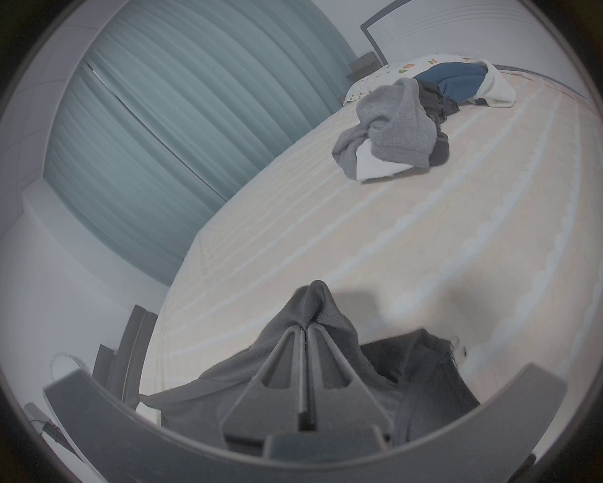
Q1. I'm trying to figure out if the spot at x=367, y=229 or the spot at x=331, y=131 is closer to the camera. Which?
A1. The spot at x=367, y=229.

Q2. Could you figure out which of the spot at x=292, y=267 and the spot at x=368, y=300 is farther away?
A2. The spot at x=292, y=267.

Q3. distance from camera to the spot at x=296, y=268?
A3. About 24.7 cm.

